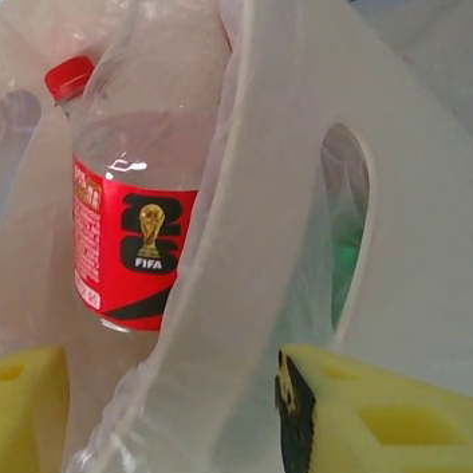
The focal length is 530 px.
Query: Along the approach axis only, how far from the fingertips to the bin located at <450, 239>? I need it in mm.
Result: 77 mm
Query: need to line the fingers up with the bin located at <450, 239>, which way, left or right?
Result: right
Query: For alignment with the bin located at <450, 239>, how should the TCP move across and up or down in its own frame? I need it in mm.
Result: right by 92 mm / down by 22 mm
